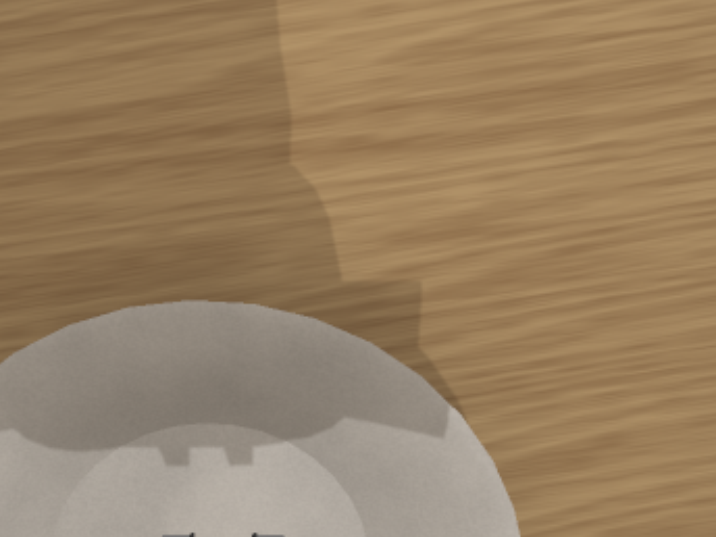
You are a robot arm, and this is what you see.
Query: Is distance camera to the plate at x=223, y=461 smaller than 26 centimetres?
Result: Yes.
Query: The surface at x=475, y=423 is how far from the plate at x=223, y=461?
Result: Approx. 6.1 centimetres.
Query: Tell me the distance between the surface at x=169, y=138 and the surface at x=48, y=275.
Result: Approx. 4.0 centimetres.
